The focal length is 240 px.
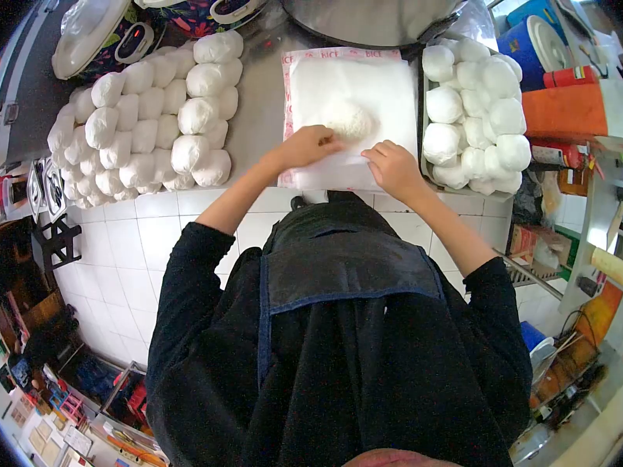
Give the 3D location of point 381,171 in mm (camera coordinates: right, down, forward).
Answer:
(112, -101, 367)

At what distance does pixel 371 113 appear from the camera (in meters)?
0.420

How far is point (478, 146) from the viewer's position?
36.9 cm

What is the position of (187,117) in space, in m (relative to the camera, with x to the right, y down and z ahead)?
(-0.225, -0.213, 0.357)

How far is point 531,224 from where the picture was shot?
42.03 inches

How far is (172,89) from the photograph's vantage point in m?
0.349

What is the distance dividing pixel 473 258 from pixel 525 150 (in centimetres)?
24.2

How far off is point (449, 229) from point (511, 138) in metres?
0.222

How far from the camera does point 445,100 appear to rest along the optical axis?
36.1 centimetres

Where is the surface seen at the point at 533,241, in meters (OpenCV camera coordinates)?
(1.350, 0.033, 0.987)

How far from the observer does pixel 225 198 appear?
13.42 inches

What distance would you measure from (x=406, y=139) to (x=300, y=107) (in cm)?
22.1

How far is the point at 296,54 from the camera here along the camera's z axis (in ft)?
1.293

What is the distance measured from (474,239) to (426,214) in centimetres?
10.9

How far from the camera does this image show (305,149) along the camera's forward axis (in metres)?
0.371

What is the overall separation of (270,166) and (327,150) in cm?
10.4

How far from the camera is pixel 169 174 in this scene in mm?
411

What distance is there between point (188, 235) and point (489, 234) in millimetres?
1730
